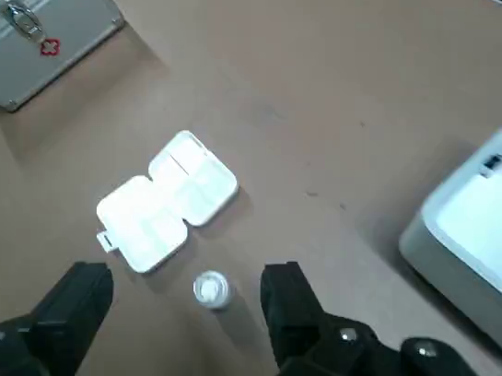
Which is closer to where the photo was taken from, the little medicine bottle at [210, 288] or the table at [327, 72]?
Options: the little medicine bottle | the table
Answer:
the little medicine bottle
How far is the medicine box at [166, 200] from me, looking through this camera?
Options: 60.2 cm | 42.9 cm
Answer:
42.9 cm
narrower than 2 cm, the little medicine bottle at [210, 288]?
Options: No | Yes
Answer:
No
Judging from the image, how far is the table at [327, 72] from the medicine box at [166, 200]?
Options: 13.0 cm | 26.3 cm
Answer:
26.3 cm
